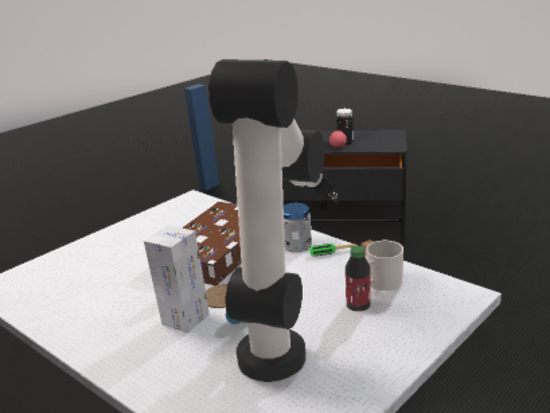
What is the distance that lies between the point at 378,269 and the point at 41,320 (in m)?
0.746

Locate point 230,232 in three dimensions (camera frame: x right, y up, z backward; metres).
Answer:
(-0.110, -0.065, -1.536)

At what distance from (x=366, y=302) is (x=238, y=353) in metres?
0.307

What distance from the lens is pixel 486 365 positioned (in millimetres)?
2199

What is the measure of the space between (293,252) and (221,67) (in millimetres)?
672

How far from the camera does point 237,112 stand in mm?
957

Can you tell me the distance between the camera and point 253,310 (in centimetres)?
105.1

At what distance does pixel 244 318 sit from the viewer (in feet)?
3.514

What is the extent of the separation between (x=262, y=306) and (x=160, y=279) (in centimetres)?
28.4

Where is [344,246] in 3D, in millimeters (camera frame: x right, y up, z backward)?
(175, -101, -1511)

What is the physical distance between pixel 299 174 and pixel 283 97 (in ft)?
0.796

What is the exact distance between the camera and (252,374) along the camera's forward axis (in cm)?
109.8

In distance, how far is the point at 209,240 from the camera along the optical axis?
1.505m

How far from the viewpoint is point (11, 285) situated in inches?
59.29

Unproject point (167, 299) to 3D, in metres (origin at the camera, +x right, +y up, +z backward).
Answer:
(-0.219, -0.190, -1.249)

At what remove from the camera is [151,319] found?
1.320 meters

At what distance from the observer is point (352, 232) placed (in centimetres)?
248.2

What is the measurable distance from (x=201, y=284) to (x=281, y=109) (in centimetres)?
47.9
